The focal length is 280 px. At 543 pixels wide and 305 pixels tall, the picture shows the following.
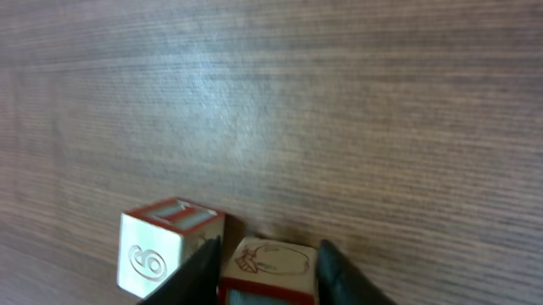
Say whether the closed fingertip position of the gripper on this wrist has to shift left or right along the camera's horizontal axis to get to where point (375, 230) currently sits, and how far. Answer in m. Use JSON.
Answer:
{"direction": "right", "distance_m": 0.039}

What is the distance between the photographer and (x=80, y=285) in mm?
161

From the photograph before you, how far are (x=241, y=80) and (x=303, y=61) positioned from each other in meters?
0.027

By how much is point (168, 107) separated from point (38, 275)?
0.149 meters

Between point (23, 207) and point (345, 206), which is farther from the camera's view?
point (23, 207)

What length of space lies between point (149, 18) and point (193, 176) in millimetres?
79

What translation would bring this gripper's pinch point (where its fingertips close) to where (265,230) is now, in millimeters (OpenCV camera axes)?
(-1, -2, 20)

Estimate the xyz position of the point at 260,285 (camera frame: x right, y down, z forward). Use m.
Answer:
(-0.002, 0.036, 0.074)

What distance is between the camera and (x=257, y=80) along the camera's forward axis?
112 millimetres

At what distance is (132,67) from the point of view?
5.35 inches

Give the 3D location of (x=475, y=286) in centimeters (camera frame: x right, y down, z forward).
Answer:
(6.8, 4.4, 8.9)

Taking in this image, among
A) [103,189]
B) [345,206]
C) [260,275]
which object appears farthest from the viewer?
[103,189]

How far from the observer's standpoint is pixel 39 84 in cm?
16.4

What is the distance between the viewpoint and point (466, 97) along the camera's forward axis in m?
0.087

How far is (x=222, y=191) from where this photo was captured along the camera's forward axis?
12.1 cm

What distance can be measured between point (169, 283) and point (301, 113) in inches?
2.85

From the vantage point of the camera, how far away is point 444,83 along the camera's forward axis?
0.089 metres

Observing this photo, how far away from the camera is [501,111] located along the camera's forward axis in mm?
84

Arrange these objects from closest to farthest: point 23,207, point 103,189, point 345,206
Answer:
point 345,206
point 103,189
point 23,207

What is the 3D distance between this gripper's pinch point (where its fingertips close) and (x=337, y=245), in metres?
0.028

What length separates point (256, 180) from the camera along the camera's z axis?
115 mm

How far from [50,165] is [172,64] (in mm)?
106

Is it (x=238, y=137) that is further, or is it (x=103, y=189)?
(x=103, y=189)

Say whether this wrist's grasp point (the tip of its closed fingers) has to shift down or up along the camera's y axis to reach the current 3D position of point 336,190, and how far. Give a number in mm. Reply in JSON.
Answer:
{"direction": "up", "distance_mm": 20}

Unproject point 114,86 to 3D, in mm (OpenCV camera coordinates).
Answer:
(-80, -34, 142)

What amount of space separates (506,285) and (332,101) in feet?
0.267
